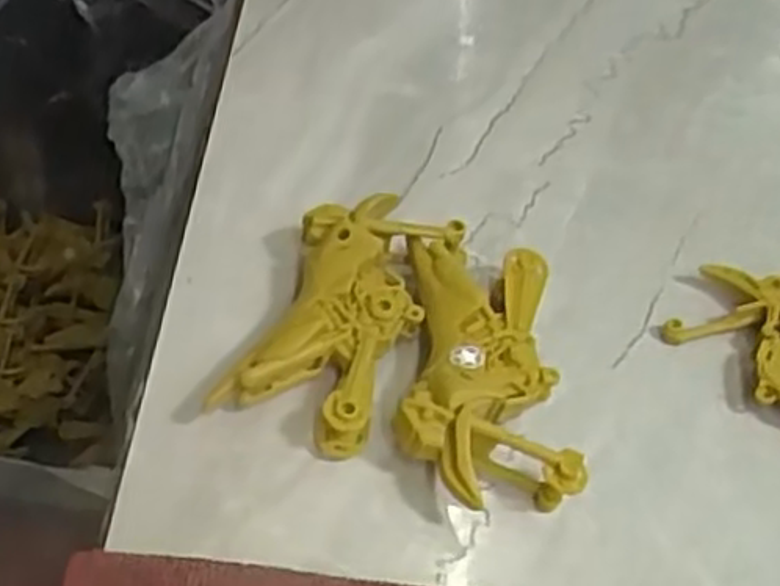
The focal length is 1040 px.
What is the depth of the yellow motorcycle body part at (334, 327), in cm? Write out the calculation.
Opposite edges: (449, 222), (333, 459)
Physical size ≈ 8.6 cm
Size in pixels = √((449 - 333)² + (459 - 222)²) = 264 px
Distance from the camera = focal length · physical size / size in pixels = 1040 · 8.6 / 264 = 33.9 cm
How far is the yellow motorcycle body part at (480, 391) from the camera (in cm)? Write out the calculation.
Opposite edges: (459, 247), (461, 503)
Physical size ≈ 8.1 cm
Size in pixels = √((461 - 459)² + (503 - 247)²) = 256 px
Distance from the camera = focal length · physical size / size in pixels = 1040 · 8.1 / 256 = 32.9 cm
